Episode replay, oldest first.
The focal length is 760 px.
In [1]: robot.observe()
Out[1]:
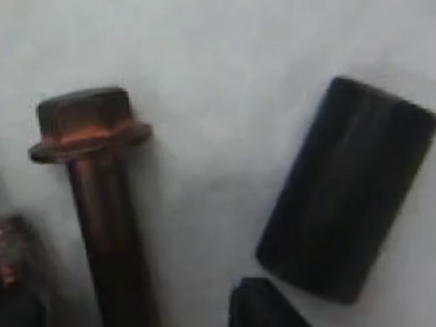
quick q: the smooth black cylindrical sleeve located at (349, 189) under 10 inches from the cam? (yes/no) Yes
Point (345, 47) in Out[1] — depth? About 5.1 inches
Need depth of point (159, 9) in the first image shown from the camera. About 5.0 inches
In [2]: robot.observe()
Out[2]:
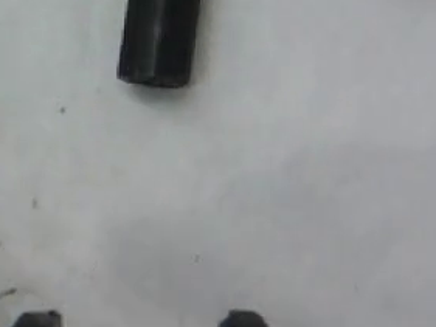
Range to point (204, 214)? About 8.0 inches
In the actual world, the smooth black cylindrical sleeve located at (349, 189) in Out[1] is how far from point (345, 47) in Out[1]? About 1.0 inches
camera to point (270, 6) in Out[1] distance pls About 5.1 inches
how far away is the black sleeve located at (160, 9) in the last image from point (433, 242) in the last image About 3.6 inches
